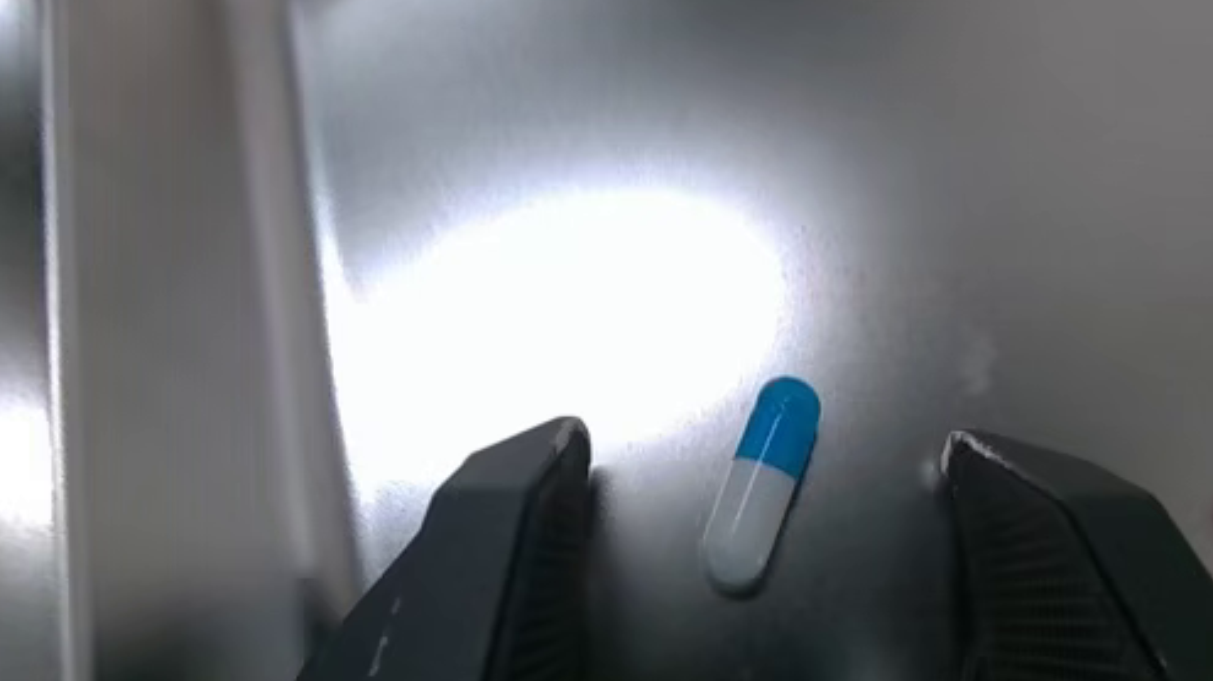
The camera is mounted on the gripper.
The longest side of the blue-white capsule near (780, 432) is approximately 2.5 cm.
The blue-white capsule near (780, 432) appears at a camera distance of 10.7 cm.
